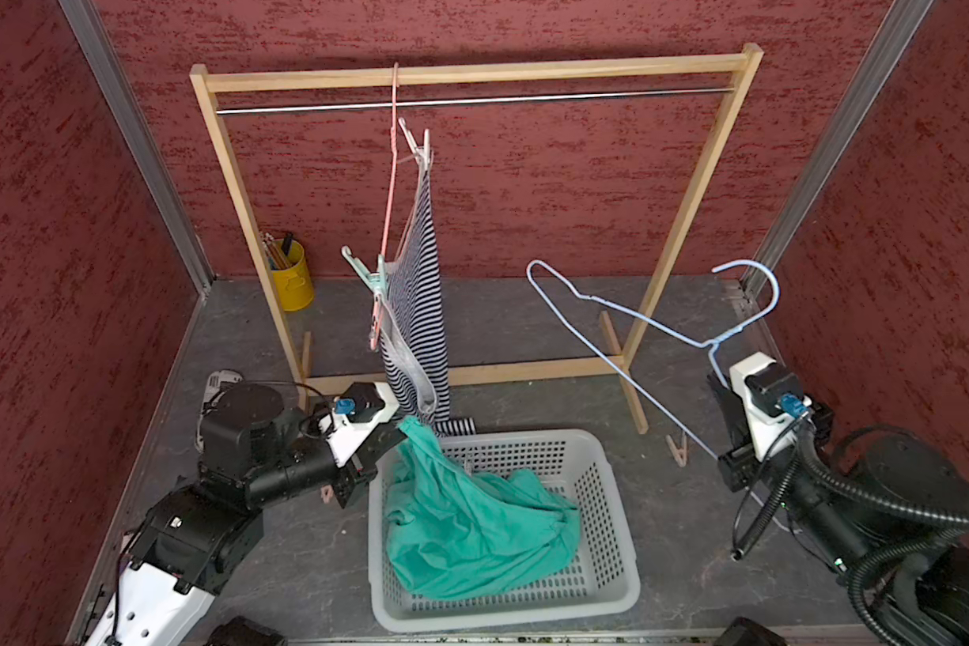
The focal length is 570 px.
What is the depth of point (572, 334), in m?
0.66
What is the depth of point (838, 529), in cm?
42.7
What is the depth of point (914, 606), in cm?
40.2
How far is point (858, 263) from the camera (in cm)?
95.8
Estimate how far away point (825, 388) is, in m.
1.04
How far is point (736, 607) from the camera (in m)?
0.83
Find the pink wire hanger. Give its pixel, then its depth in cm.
(375, 325), 59.5 cm
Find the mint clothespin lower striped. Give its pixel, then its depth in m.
(377, 281), 0.607 m
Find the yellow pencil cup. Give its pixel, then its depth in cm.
(295, 292), 112.3 cm
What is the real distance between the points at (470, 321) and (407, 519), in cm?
51.3
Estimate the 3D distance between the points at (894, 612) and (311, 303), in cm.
102.4
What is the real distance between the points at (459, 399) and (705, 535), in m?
0.46
